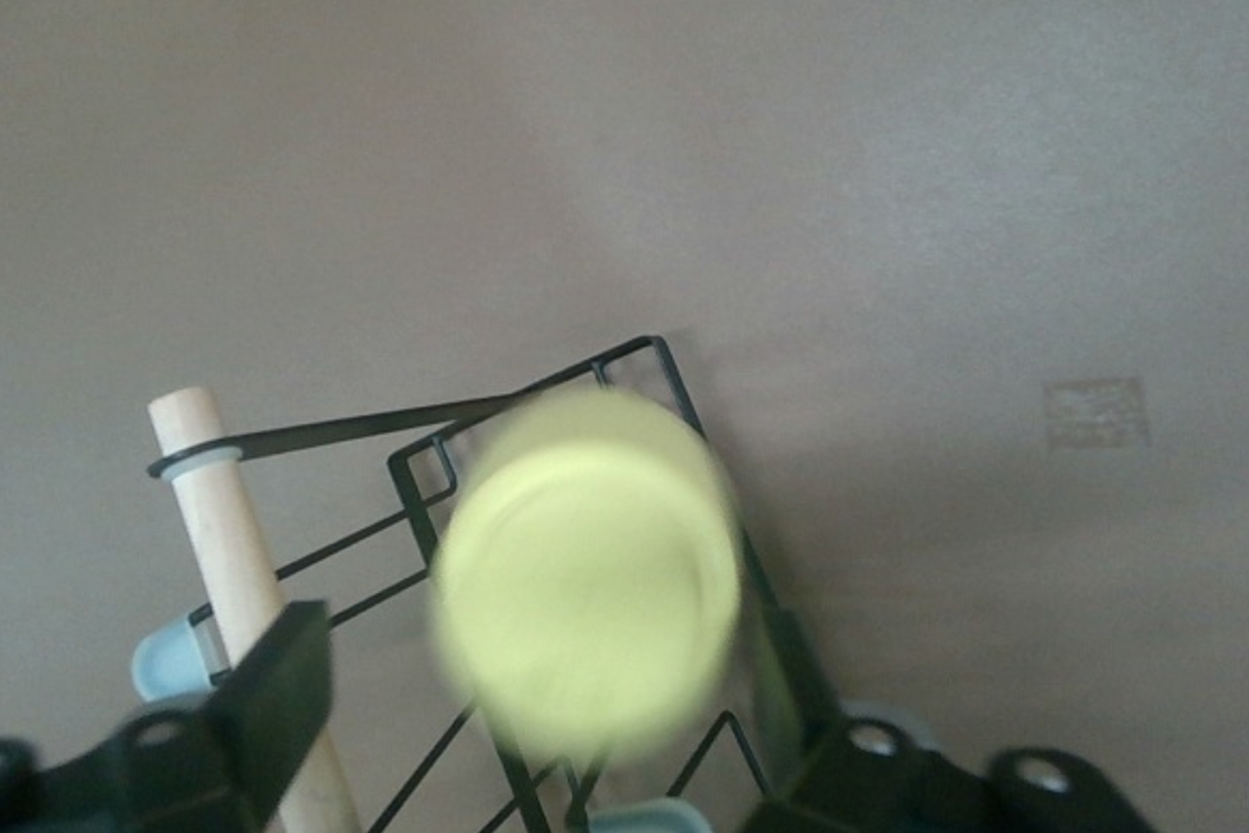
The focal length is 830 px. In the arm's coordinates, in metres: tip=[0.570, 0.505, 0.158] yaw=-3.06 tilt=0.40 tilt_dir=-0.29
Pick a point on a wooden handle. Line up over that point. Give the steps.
Wooden handle: pixel (223, 532)
Where the gripper would land: (548, 634)
Offset right in the image ~ -0.065 m
Offset up in the image ~ 0.019 m
Image right, in the arm's axes = (cos(yaw), sin(yaw)) = (cos(-3.06), sin(-3.06)) = (-0.997, -0.082)
Image up, in the arm's axes = (-sin(yaw), cos(yaw)) = (0.082, -0.997)
Move = offset right * image right + offset up * image up = -0.065 * (-0.997, -0.082) + 0.019 * (0.082, -0.997) = (0.066, -0.014) m
Target = tip + move = (0.570, 0.505) + (0.066, -0.014) = (0.636, 0.491) m
Distance to move = sqrt(0.066**2 + (-0.014)**2) = 0.067 m
Lined up already (within 0.02 m)? 0.067 >= 0.02, so no
